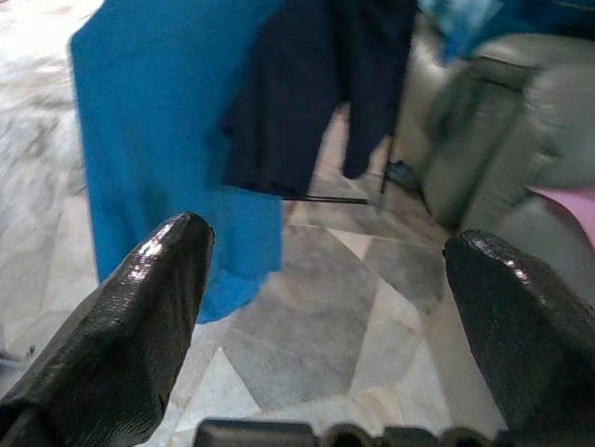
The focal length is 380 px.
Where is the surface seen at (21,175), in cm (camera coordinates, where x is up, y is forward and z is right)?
(13.6, 112.9, -82.9)

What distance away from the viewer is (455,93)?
3.126 feet

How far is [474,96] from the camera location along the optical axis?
899 mm

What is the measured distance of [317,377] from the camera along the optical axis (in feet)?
2.72

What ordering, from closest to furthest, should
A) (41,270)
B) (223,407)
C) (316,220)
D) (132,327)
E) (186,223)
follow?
(132,327), (186,223), (223,407), (41,270), (316,220)

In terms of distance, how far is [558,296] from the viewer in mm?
67

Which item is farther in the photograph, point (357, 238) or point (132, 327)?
point (357, 238)

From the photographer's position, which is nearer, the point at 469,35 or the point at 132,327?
the point at 132,327

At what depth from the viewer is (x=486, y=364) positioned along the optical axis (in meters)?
0.08

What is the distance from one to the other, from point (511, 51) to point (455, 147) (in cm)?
25.5

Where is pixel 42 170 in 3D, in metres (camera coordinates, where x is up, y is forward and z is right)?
(0.152, 1.150, -0.783)

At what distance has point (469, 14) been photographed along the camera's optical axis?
3.085 feet

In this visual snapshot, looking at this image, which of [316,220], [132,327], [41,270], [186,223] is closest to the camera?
[132,327]

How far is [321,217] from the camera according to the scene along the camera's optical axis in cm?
115.1

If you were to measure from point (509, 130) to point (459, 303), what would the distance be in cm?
84.3

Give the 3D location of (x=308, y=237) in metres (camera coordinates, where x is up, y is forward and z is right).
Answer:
(-0.047, 1.090, 0.026)

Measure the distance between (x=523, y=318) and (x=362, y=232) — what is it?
1073 millimetres

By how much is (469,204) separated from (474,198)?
5.5 centimetres

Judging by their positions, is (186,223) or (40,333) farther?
(40,333)

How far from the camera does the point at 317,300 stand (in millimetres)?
957

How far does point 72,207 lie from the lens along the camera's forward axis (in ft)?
3.50

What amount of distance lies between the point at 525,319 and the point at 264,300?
893 millimetres
